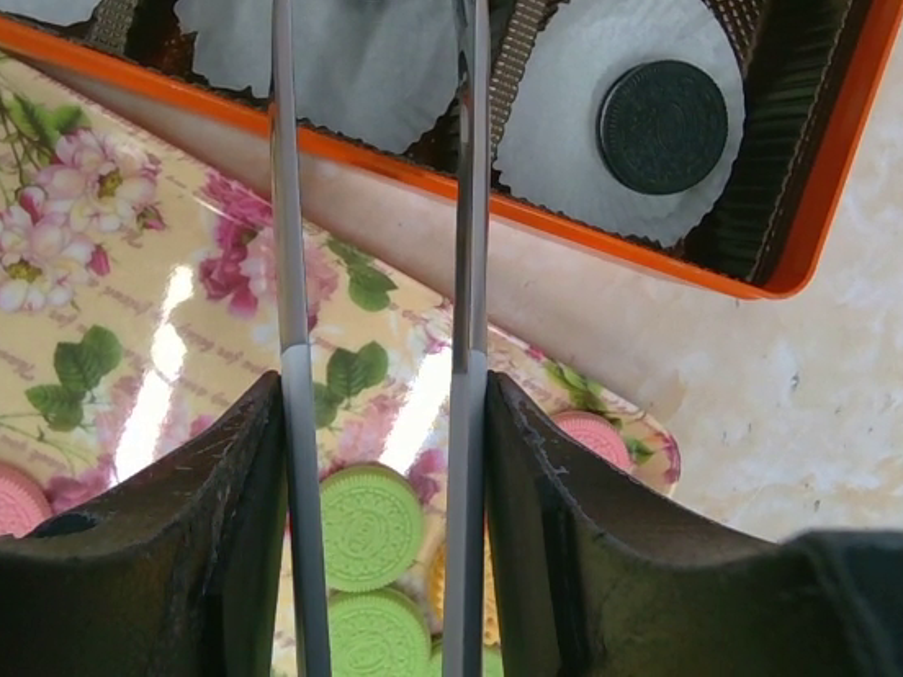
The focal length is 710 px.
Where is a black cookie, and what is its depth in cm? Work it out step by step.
Pixel: (663, 116)
Opposite edges: (662, 61), (662, 193)
Size in the image = 193 - 61 = 132 px
Real size ~ 4.5 cm
Depth = focal length * real size / size in the image = 710 * 4.5 / 132 = 24.2 cm
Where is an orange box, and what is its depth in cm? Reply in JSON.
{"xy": [784, 252], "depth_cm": 22.1}
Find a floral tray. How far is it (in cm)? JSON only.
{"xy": [8, 293], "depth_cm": 22.2}
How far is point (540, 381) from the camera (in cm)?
26.0
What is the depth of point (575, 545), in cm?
6.6
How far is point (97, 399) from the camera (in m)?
0.231
